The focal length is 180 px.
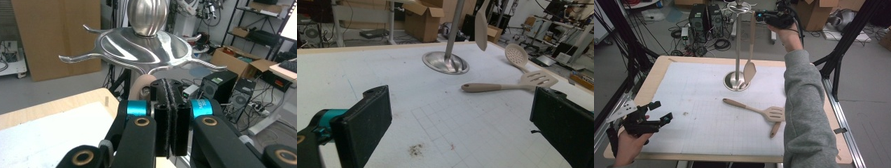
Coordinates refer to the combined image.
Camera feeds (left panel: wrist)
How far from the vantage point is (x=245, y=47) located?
8.889 ft

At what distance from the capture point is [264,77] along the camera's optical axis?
2.443 meters

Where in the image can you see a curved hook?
(76, 57)

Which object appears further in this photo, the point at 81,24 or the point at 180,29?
the point at 180,29

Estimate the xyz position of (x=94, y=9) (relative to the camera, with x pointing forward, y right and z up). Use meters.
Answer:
(1.717, -0.529, 0.734)

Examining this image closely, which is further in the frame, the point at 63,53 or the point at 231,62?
the point at 231,62

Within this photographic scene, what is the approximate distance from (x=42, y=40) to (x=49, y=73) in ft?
1.143

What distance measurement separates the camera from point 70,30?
1.700 metres

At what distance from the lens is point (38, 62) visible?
1696mm

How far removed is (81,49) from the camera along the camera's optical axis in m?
1.854

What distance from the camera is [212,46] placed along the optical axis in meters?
2.932

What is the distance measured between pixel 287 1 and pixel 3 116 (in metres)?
3.035

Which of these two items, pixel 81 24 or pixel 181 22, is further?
pixel 181 22

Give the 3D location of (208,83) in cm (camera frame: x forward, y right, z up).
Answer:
(154.3, 53.0, 0.7)

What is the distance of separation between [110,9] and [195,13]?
1233 millimetres

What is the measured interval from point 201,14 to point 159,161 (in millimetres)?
2591

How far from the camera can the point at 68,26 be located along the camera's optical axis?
5.485 feet

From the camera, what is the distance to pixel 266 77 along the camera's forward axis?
2416 millimetres
